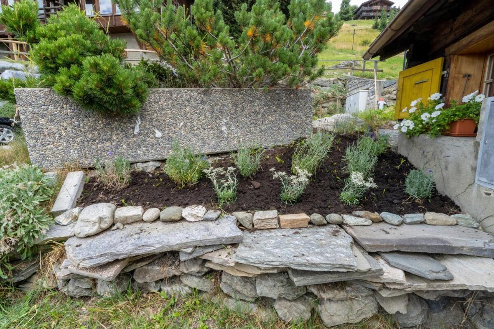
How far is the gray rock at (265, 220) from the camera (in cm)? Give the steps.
Edge pixels: (252, 219), (278, 219)
Real size ~ 22.4 cm
Apparent size = 278 - 252 = 26 px
Focal length ~ 240 px
Distance = focal length * real size / apparent size = 240 * 22.4 / 26 = 206.8 cm
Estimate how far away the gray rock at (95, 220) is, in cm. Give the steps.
Edge pixels: (75, 235), (115, 206)
Real size ~ 43.0 cm
Apparent size = sqrt((115 - 75)**2 + (235 - 206)**2) = 49 px
Distance = focal length * real size / apparent size = 240 * 43.0 / 49 = 210.6 cm
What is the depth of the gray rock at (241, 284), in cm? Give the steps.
Edge pixels: (220, 284), (256, 291)
Real size ~ 30.9 cm
Apparent size = sqrt((256 - 220)**2 + (291 - 284)**2) = 37 px
Distance = focal length * real size / apparent size = 240 * 30.9 / 37 = 200.4 cm
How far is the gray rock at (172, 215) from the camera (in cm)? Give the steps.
Edge pixels: (159, 214), (182, 213)
Real size ~ 20.2 cm
Apparent size = sqrt((182 - 159)**2 + (214 - 213)**2) = 23 px
Distance = focal length * real size / apparent size = 240 * 20.2 / 23 = 210.8 cm
